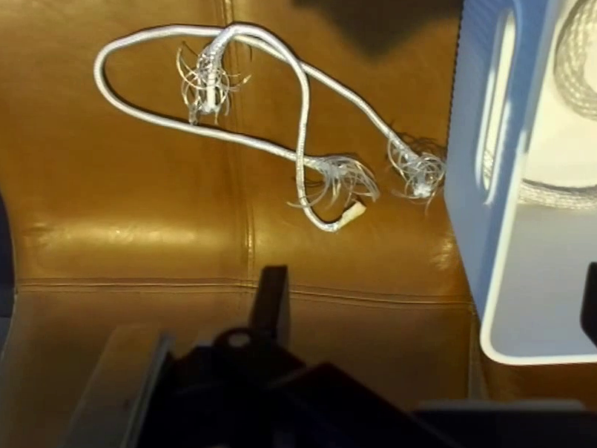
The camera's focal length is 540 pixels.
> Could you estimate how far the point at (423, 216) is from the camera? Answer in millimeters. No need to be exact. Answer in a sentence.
The z-distance from the camera to the point at (423, 216) is 465 mm.
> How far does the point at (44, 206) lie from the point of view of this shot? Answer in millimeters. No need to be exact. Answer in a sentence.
The point at (44, 206) sits 497 mm from the camera.
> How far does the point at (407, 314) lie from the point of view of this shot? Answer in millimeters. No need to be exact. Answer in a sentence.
The point at (407, 314) is at a depth of 483 mm.
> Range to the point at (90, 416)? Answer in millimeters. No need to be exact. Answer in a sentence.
Relative to the camera, the point at (90, 416) sits at a depth of 93 mm.
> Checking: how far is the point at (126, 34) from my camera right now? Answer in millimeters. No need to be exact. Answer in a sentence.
From the viewpoint of this photo, the point at (126, 34) is 414 mm away.
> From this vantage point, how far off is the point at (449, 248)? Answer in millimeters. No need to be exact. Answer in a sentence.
From the look of it, the point at (449, 248) is 475 mm from the camera.
